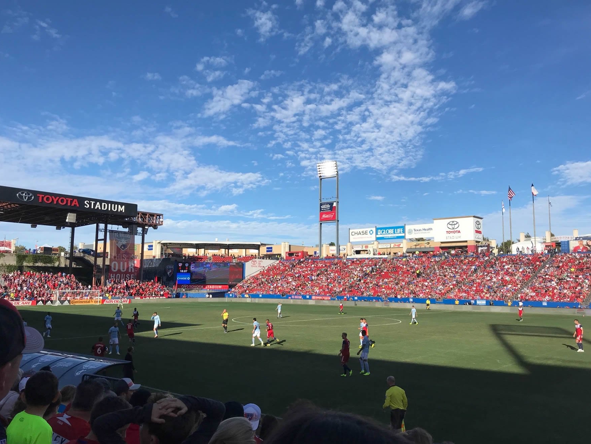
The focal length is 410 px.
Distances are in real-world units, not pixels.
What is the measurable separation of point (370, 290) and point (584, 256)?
2782cm

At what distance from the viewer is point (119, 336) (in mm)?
26293

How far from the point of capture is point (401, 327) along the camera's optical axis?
3100 cm

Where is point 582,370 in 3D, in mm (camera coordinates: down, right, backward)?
(5955, 11524, -16706)

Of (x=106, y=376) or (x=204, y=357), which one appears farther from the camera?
(x=204, y=357)

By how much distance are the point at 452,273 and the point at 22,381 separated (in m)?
58.7

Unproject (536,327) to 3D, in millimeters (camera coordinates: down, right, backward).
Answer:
(7780, 17833, -30734)

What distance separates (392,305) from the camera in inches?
2085

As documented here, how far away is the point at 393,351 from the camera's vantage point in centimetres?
2129

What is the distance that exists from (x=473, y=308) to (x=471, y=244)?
33.9 meters

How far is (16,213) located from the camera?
5954 cm

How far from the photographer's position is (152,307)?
5089 cm

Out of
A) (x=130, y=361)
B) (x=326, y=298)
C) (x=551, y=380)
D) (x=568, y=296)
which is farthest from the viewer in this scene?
(x=326, y=298)

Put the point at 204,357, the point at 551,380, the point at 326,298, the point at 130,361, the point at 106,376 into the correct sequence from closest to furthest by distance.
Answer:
the point at 106,376 → the point at 130,361 → the point at 551,380 → the point at 204,357 → the point at 326,298

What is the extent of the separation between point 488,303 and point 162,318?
119 feet

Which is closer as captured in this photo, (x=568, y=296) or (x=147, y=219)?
(x=568, y=296)

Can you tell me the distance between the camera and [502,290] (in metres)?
50.8

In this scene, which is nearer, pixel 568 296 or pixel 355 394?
pixel 355 394

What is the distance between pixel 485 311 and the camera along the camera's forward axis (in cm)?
4537

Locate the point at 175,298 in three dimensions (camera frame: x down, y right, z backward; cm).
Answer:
(1183, -1842, -6360)

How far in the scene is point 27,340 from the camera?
2532 millimetres

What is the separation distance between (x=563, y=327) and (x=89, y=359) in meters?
31.6

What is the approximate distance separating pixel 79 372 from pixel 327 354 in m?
12.8
